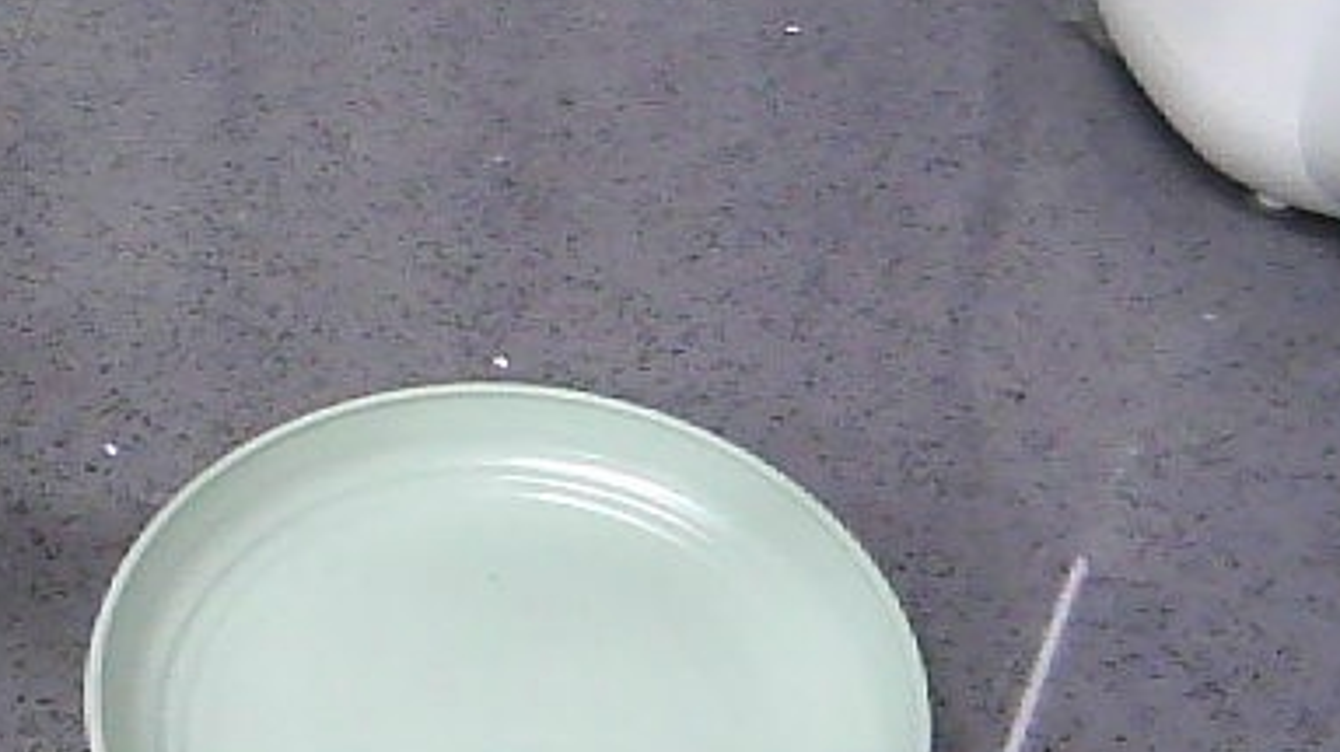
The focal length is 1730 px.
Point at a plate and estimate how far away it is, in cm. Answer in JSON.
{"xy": [477, 603], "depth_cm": 44.8}
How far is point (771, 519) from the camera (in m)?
0.453
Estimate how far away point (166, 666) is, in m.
0.419
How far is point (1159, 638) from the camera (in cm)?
46.5
